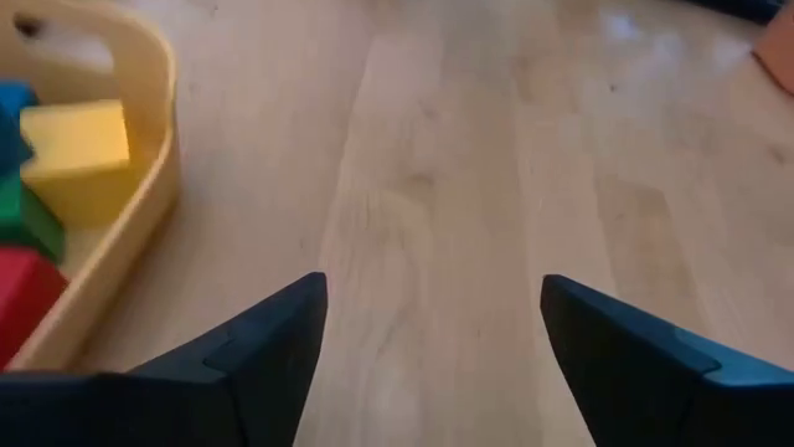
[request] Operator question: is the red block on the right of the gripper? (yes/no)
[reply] No.
